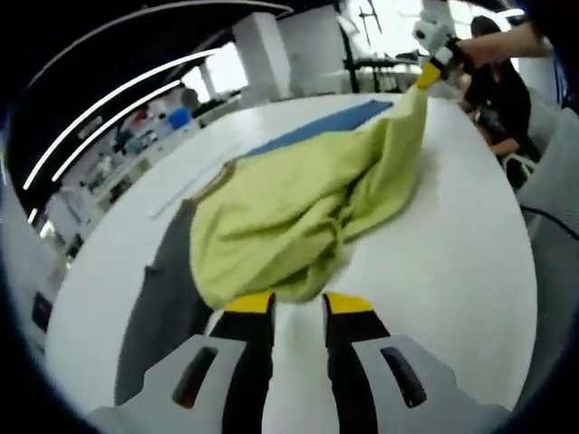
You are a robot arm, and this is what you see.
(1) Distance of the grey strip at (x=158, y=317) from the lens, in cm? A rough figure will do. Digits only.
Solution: 14
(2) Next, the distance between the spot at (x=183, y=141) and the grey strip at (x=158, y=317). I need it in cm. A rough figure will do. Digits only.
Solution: 233
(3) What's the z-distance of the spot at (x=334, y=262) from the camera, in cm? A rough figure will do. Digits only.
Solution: 15
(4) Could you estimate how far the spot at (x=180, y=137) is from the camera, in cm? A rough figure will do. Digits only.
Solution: 186
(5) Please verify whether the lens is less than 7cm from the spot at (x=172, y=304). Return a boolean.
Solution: False
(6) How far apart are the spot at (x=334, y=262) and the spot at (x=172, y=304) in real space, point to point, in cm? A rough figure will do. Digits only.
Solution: 17
